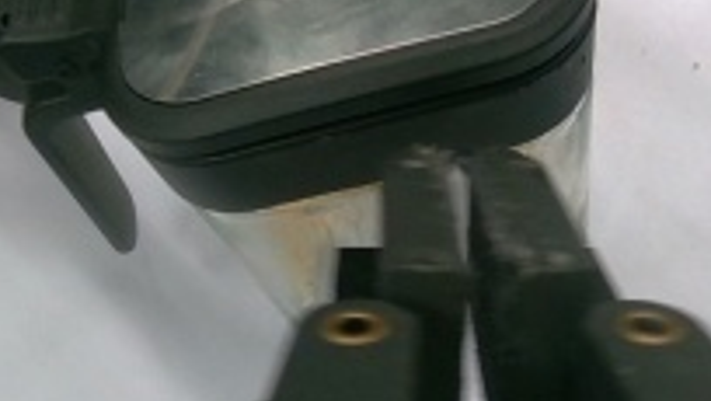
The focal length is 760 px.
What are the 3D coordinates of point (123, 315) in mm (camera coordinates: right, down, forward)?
(-58, 29, 195)

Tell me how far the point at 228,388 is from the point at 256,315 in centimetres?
1.8

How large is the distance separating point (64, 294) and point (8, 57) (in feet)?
0.254

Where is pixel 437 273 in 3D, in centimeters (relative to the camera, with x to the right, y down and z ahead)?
(0.8, 0.7, 7.3)

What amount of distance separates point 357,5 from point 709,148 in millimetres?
110

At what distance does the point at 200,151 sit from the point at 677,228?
11.4 centimetres

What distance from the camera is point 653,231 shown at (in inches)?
6.73

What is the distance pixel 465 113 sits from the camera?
9.4cm

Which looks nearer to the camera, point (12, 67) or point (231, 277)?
point (12, 67)

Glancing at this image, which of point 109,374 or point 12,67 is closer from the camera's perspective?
point 12,67

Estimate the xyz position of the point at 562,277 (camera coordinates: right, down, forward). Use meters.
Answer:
(0.020, 0.007, 0.072)

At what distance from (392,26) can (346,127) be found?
1.6 cm

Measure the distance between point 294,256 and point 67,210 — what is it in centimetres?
12.1

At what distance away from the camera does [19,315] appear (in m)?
0.203

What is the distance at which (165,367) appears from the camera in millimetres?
185

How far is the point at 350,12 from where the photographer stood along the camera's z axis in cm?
11.0

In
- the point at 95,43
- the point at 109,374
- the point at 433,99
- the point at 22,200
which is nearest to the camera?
the point at 433,99

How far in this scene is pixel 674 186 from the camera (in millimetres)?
175

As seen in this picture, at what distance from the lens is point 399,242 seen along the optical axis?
0.255ft

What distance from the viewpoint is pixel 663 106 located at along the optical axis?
0.188m

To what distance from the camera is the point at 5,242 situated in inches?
8.56

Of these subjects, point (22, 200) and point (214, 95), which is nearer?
point (214, 95)

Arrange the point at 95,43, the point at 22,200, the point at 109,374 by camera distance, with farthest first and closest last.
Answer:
the point at 22,200 → the point at 109,374 → the point at 95,43
